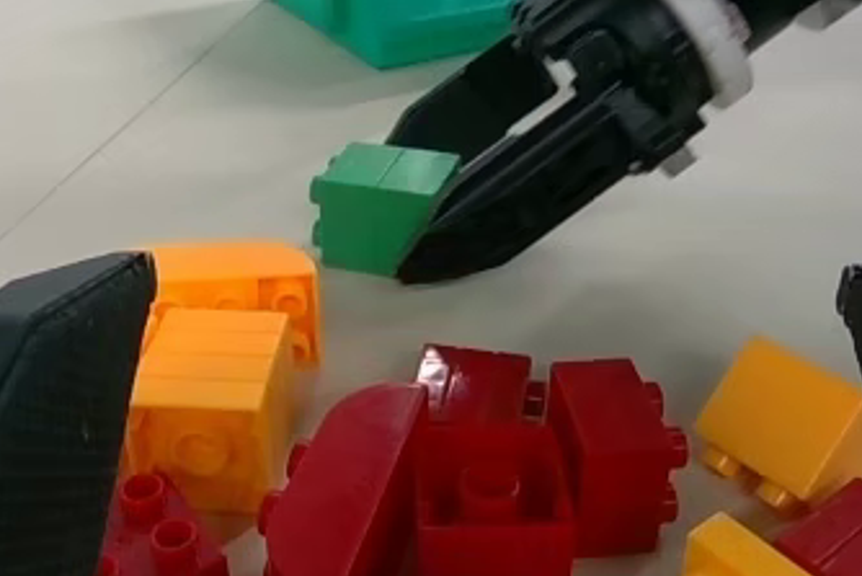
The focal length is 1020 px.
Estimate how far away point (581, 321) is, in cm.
28.4
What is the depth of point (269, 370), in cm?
22.5
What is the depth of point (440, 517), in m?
0.205
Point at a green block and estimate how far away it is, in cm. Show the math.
Location: (380, 195)
Endpoints: (370, 273), (388, 148)
Apparent span = √((388 - 370)² + (273 - 148)²) = 126 px
Real span ≈ 3.8 cm
Distance from the camera = focal length · real span / apparent span = 1020 · 3.8 / 126 = 30.8 cm
